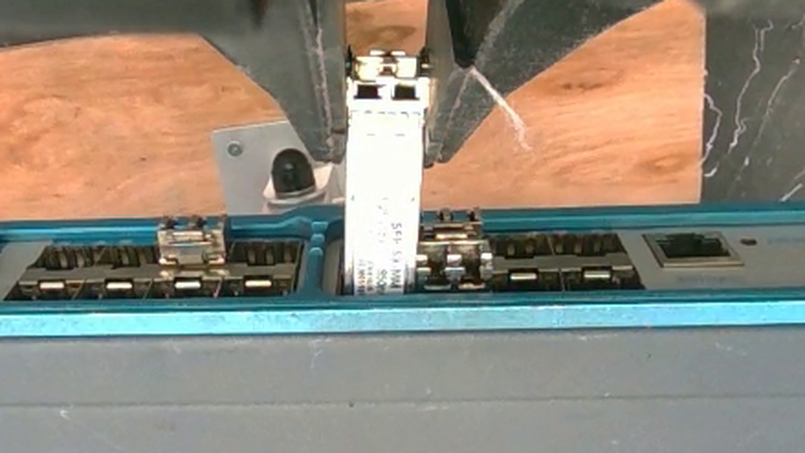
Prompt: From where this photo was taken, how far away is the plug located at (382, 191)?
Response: I'd estimate 135 mm.

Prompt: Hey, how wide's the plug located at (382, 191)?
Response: Close to 13 mm.

